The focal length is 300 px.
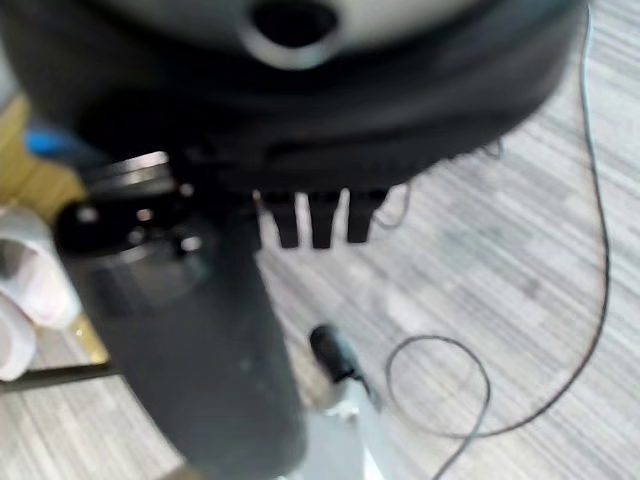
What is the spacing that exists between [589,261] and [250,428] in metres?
0.646

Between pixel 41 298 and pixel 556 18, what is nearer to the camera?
pixel 556 18

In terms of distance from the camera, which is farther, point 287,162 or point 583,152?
point 583,152

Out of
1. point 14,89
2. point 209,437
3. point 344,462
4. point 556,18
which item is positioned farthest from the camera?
point 14,89

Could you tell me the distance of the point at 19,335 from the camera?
40.1 cm

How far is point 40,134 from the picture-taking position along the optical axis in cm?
5.1

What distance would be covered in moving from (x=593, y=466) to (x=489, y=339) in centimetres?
22.9

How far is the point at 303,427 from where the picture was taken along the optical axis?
0.307 ft

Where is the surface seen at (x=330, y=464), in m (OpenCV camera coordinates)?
(0.009, 0.146, 0.204)

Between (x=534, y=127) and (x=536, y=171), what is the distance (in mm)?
90

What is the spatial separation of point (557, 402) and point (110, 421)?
34.17 inches

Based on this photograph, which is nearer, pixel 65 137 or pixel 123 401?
pixel 65 137

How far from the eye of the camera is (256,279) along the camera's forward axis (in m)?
0.068

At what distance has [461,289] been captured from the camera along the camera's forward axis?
54.7 centimetres

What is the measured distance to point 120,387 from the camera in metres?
0.672

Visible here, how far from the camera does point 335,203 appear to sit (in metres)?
0.105

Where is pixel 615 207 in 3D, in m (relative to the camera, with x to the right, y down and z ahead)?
(0.514, -0.071, 0.514)

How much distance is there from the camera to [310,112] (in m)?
0.048

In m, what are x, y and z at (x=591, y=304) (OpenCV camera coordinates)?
(0.454, 0.092, 0.495)

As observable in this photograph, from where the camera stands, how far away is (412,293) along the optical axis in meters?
0.566

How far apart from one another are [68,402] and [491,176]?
3.424 ft

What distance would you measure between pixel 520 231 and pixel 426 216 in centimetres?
16.3

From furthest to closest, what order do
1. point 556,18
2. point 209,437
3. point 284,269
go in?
point 284,269, point 209,437, point 556,18
